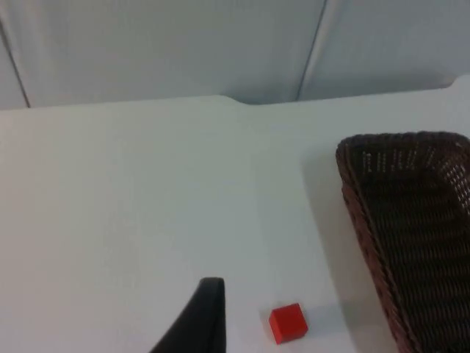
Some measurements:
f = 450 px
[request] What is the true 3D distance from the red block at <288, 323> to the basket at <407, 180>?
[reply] about 10.6 inches
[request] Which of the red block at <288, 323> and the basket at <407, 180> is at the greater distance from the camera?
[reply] the basket
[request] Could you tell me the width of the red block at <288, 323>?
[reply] about 1.4 inches
